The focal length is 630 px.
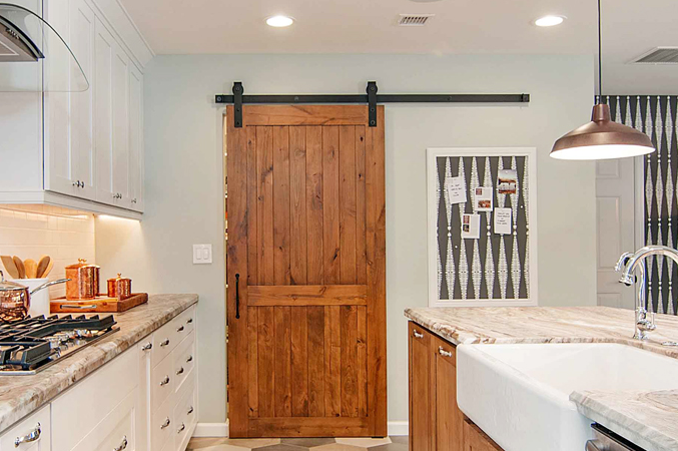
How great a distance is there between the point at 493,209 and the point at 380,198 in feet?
2.56

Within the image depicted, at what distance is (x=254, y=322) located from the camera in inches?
158

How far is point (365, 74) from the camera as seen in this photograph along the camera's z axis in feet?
13.8

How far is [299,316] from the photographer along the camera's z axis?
159 inches

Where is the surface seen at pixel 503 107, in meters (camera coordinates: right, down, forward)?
(1.08, -0.78, 4.30)

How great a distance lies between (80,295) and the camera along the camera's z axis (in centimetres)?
300

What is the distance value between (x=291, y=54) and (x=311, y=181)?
0.85 meters

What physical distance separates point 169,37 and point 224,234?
4.11ft

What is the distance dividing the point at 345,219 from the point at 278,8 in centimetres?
138

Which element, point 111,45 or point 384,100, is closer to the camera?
point 111,45

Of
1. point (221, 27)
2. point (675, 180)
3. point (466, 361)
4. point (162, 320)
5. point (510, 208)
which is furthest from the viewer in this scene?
point (675, 180)

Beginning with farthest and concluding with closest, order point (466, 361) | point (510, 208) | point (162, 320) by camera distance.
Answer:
point (510, 208), point (162, 320), point (466, 361)

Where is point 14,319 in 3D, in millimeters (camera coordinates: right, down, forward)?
(-1202, 346, 2247)

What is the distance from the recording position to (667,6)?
3513 millimetres

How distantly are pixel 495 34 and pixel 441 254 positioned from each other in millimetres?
1403

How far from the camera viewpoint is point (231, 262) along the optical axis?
4000 millimetres

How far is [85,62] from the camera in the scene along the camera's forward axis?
2800mm

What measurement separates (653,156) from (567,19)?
2650mm

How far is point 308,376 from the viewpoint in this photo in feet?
13.2

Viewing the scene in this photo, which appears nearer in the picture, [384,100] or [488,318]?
[488,318]

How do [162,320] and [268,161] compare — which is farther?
[268,161]

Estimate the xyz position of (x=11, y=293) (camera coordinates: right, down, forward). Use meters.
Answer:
(-1.24, 0.26, 2.30)

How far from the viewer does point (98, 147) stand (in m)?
2.98
